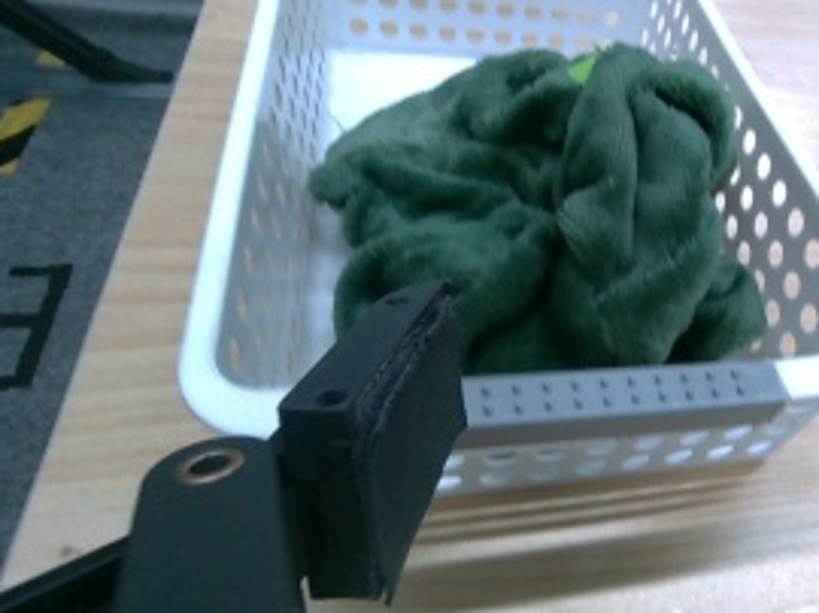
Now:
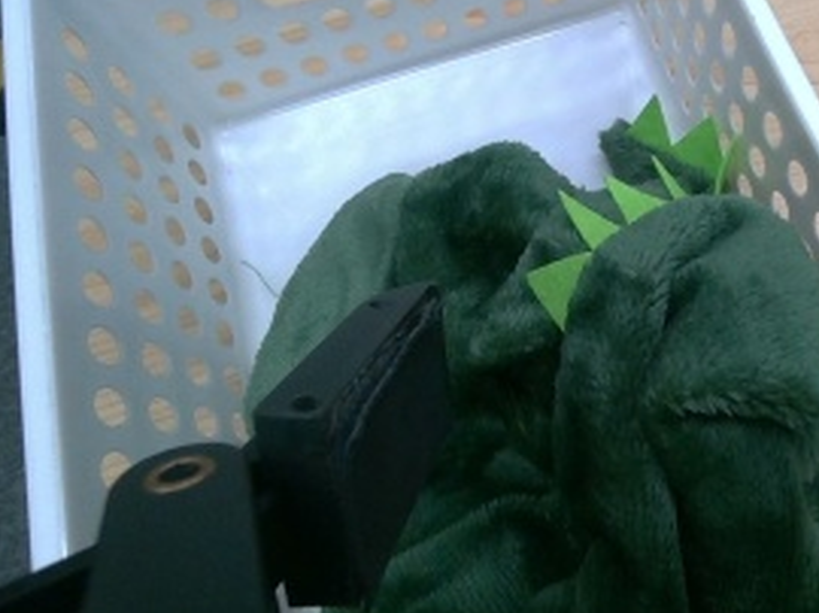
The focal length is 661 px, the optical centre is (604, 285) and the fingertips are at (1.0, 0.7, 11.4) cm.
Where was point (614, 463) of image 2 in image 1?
[607, 116]
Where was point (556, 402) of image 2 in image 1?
[577, 104]
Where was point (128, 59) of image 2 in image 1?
out of view
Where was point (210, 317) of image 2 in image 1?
[308, 142]
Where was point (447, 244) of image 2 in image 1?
[504, 81]
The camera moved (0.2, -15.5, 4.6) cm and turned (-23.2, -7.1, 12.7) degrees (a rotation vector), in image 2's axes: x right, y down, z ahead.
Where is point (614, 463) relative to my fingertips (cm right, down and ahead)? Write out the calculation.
Match in image 1: (607, 116)
Lens distortion: small
Without the rotation = (607, 116) rotated by (23.2, 7.1, -12.7) degrees = (619, -228)
Parallax in y = -228 - 463 = -691 px
Pixels from centre = -228 - 285 = -513 px
Depth = (focal length × move down - pixels from centre × move ahead) / parallax = (661 × (-15.5) - (-513) × 4.6) / (-691) = (-10245.5 - (-2359.8)) / (-691) = -7885.7 / (-691) = 11.4 cm
Right of the camera = (x - centre x) × depth / focal length = (614 - 604) × 11.4 / 661 = 0.2 cm
Down from the camera = (y - centre y) × depth / focal length = (463 - 285) × 11.4 / 661 = 3.1 cm
Offset = (right, down, depth) - fingertips = (0.2, 3.1, 11.4) - (1.0, 0.7, 11.4) = (-0.8, 2.4, 0.0) cm
Is that point where the fingertips would close? no
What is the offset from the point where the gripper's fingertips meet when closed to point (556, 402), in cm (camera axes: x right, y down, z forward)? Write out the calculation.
Match in image 1: (577, 104)
Lens distortion: small
Without the rotation = (577, 104) rotated by (23.2, 7.1, -12.7) degrees = (580, -234)
Parallax in y = -234 - 402 = -636 px
Pixels from centre = -234 - 285 = -519 px
Depth = (focal length × move down - pixels from centre × move ahead) / parallax = (661 × (-15.5) - (-519) × 4.6) / (-636) = (-10245.5 - (-2387.4)) / (-636) = -7858.1 / (-636) = 12.4 cm
Right of the camera = (x - centre x) × depth / focal length = (556 - 604) × 12.4 / 661 = -0.9 cm
Down from the camera = (y - centre y) × depth / focal length = (402 - 285) × 12.4 / 661 = 2.2 cm
Offset = (right, down, depth) - fingertips = (-0.9, 2.2, 12.4) - (1.0, 0.7, 11.4) = (-1.9, 1.5, 1.0) cm
Is that point where the fingertips would close? maybe
